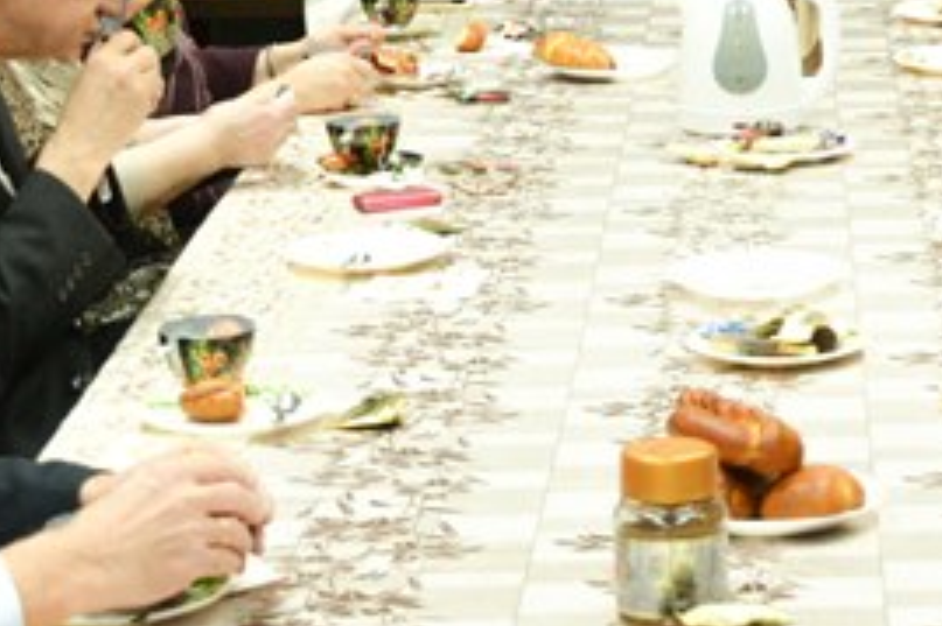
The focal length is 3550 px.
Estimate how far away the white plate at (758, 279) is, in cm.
369.5
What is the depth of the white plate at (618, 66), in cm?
525.4
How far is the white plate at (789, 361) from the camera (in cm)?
339.1
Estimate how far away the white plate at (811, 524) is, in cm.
283.8
